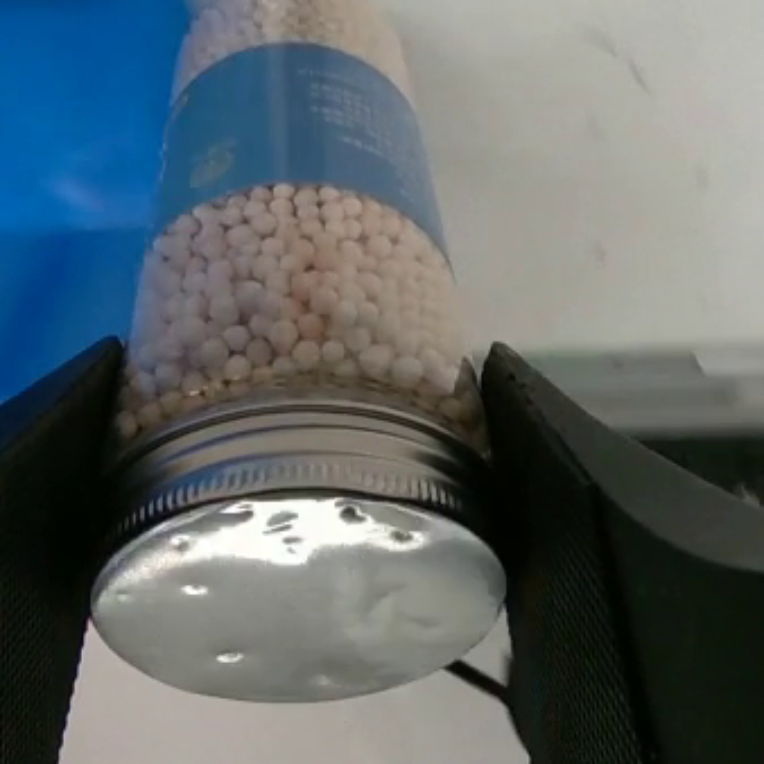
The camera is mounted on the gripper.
> What width must the gripper clear to close on the jar (cm)? Answer in JSON.
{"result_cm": 5.1}
> depth from camera for the jar
In cm, please. Answer in JSON.
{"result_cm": 10.5}
